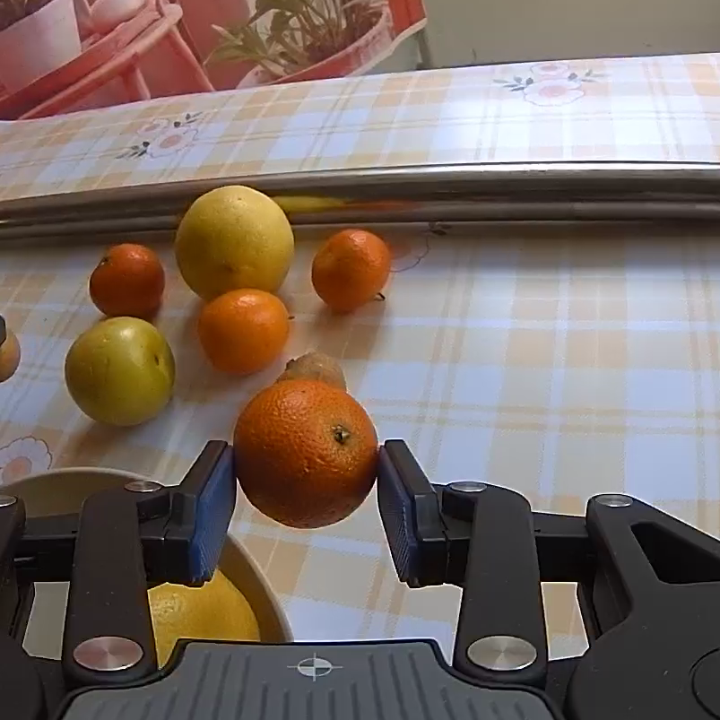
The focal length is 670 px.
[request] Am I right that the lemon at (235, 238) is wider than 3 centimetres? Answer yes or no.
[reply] Yes.
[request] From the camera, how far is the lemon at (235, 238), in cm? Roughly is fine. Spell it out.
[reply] Twenty-nine centimetres.
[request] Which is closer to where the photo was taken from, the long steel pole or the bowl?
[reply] The bowl.
